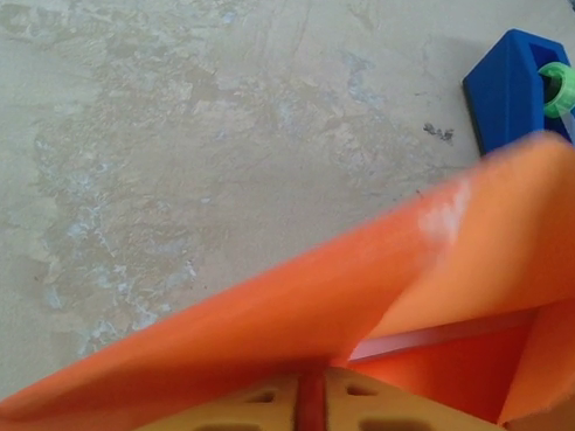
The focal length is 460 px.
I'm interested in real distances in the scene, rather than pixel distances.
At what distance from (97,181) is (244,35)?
174 mm

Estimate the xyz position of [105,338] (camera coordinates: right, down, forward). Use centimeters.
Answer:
(-9.1, 6.2, 23.0)

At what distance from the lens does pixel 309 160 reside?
324 millimetres

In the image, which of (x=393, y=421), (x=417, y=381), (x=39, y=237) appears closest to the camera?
(x=393, y=421)

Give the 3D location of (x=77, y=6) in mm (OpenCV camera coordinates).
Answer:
(-147, -146, 324)

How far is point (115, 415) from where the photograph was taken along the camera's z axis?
9.2 cm

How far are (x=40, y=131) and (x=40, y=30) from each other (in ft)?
0.266

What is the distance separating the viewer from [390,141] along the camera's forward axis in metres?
0.360

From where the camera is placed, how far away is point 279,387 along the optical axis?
0.082m

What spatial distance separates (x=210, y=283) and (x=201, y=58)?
0.172m

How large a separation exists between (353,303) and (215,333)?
0.025m

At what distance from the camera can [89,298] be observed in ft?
0.776

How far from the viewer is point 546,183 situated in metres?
0.079

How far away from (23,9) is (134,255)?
0.625ft

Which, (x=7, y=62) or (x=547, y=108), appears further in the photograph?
(x=547, y=108)

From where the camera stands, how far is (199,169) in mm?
293

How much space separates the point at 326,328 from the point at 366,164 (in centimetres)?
26.9

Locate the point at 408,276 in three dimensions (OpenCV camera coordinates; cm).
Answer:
(2.1, 1.1, 7.9)

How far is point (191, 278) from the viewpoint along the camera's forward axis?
258 millimetres

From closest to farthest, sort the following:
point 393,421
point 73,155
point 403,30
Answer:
1. point 393,421
2. point 73,155
3. point 403,30

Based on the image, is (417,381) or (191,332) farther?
(417,381)

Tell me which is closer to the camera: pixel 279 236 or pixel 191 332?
pixel 191 332

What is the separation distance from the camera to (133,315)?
23.9 centimetres
